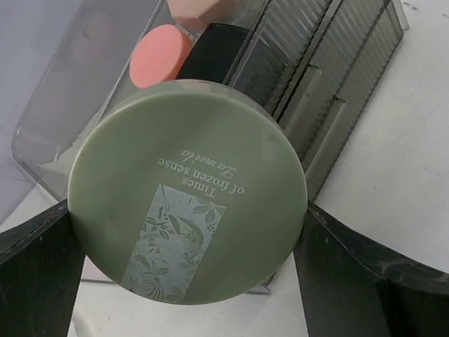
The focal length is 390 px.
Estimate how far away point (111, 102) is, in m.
0.35
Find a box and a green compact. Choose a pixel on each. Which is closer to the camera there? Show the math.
Box: pixel (346, 40), depth ≈ 26.1 cm
Green compact: pixel (187, 193), depth ≈ 12.0 cm
Depths: 12.0 < 26.1
Closer: green compact
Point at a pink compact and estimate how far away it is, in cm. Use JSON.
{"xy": [159, 57], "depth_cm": 29.7}
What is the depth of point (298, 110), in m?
0.26
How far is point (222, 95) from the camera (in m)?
0.11
